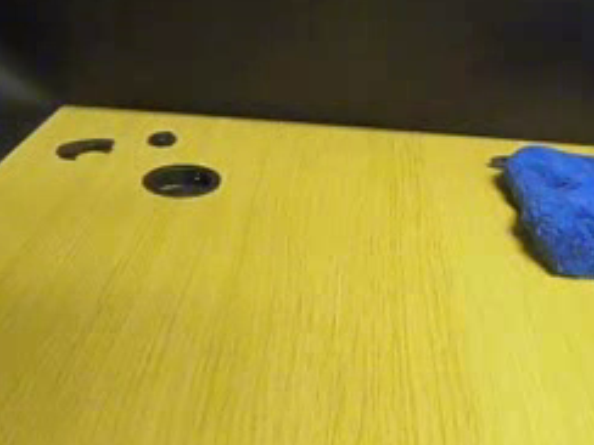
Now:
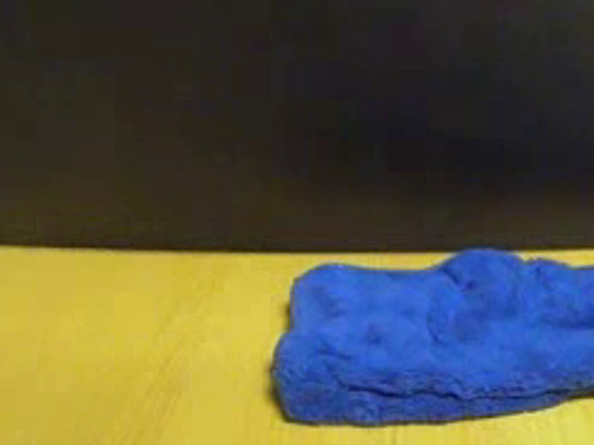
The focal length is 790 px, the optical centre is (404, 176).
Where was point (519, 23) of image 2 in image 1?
out of view
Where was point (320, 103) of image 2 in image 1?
[547, 7]
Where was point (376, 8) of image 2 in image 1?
out of view
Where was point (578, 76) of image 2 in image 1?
out of view
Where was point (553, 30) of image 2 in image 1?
out of view
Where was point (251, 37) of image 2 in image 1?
out of view
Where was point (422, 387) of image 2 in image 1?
out of view
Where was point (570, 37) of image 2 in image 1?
out of view
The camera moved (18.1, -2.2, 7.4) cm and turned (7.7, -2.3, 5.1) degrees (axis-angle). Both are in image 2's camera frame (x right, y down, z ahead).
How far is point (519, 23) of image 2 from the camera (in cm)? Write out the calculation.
Match in image 1: out of view, so can't triangulate
Estimated depth ≈ 50.4 cm
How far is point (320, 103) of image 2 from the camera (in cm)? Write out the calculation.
Match in image 1: (547, 7)
Lens distortion: too large to triangulate
Estimated depth ≈ 52.7 cm
